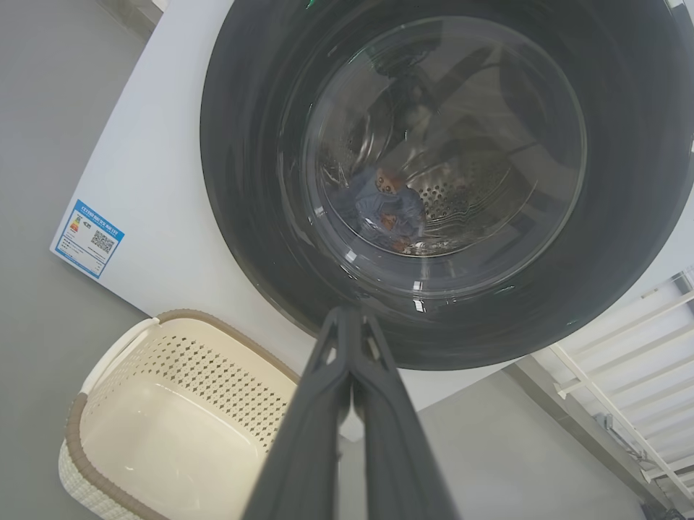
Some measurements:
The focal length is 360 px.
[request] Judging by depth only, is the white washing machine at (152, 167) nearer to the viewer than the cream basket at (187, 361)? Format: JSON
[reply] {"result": true}
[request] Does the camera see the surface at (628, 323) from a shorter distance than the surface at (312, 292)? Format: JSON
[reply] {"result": false}
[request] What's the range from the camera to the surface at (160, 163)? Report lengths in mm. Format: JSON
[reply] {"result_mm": 393}
